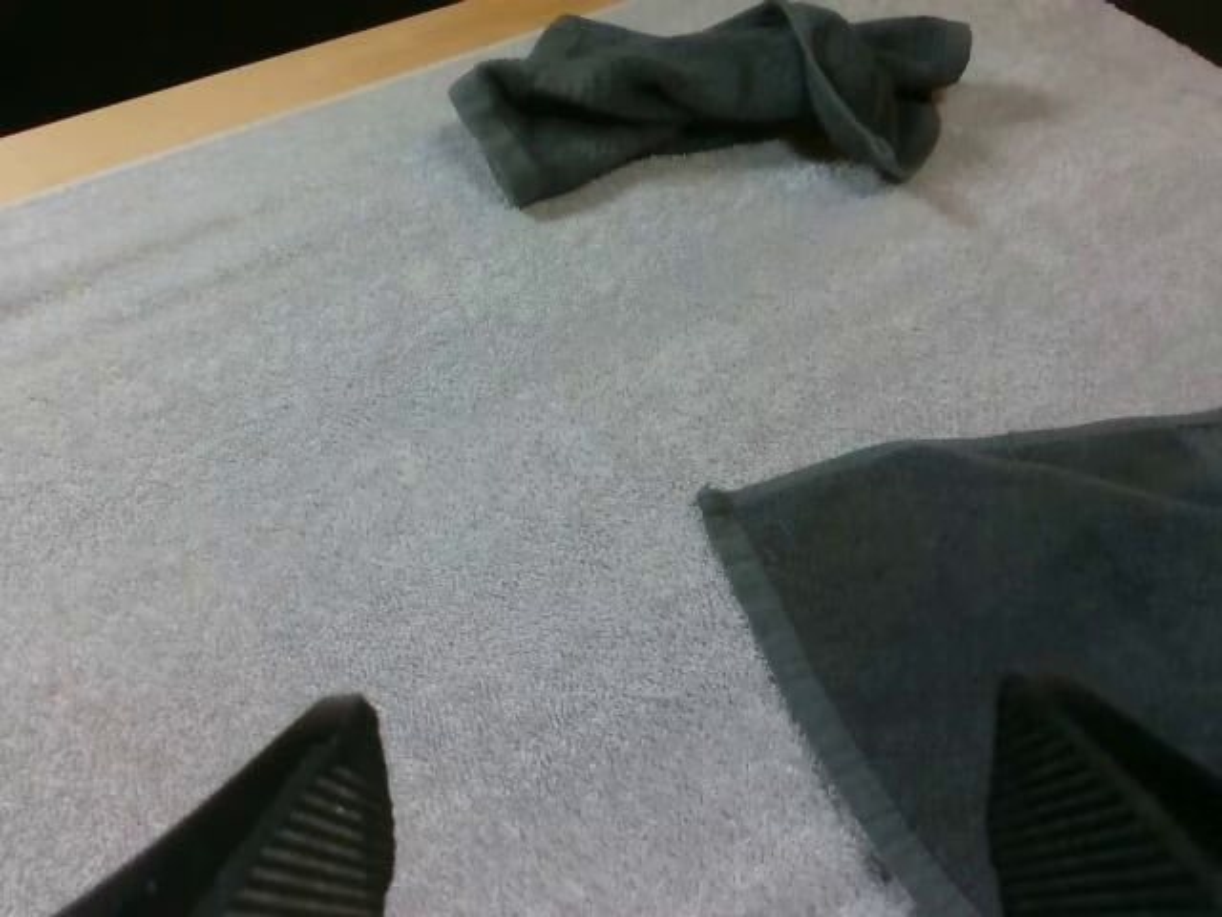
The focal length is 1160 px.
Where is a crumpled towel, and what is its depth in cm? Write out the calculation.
Location: (707, 86)
Edges: (458, 116), (955, 83)
Size in pixels = √((955 − 458)² + (116 − 83)²) = 498 px
True size ≈ 26.5 cm
Distance from the camera = focal length × true size ÷ size in pixels = 1160 × 26.5 ÷ 498 = 61.7 cm
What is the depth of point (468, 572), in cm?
43.1
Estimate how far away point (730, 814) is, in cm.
37.5
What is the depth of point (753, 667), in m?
0.410
